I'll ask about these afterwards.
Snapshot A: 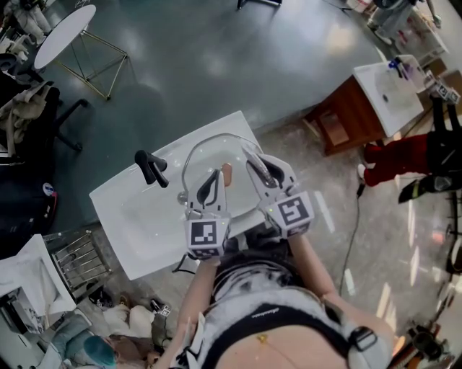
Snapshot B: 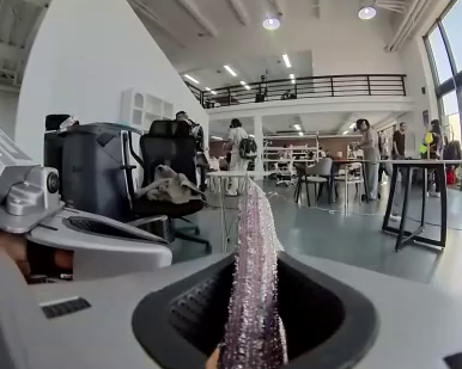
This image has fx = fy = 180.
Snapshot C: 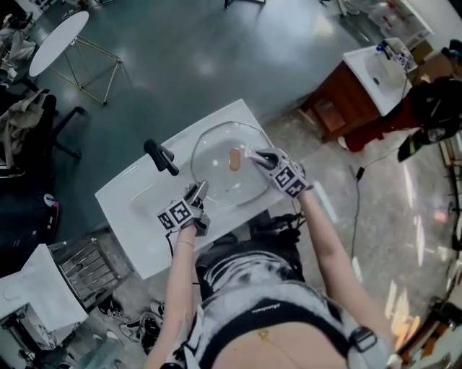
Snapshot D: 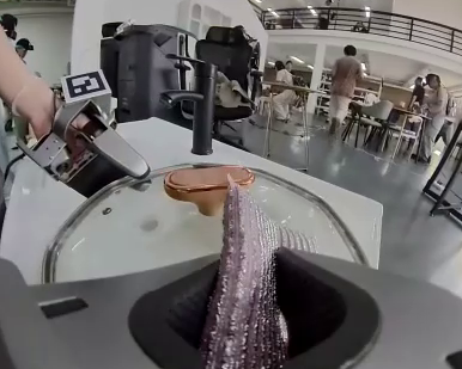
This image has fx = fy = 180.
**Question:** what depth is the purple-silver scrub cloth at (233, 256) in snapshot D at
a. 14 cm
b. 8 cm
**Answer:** b

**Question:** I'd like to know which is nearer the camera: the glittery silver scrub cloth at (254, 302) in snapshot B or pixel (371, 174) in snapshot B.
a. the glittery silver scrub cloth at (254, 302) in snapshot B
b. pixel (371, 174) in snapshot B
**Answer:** a

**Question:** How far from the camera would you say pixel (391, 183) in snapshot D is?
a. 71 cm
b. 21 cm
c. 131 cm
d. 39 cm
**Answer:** c

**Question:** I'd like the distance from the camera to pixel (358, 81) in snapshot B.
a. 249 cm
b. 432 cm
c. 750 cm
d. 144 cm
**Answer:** b

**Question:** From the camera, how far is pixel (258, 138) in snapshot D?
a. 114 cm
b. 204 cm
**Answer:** b

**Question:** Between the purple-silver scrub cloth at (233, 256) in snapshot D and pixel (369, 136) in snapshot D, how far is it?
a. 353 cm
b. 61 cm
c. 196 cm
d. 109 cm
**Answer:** a

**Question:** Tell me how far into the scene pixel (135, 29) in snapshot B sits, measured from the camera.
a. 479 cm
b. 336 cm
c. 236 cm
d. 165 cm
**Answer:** c

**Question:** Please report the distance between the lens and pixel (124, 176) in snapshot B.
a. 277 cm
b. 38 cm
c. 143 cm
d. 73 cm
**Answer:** c

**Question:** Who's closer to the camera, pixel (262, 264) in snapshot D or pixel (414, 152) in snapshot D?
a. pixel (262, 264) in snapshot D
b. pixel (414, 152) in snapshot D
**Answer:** a

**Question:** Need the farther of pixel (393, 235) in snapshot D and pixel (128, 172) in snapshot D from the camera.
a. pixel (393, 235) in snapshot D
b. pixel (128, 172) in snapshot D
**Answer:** a

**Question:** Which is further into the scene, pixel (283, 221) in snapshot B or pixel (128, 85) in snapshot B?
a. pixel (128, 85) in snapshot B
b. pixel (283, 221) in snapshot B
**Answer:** a

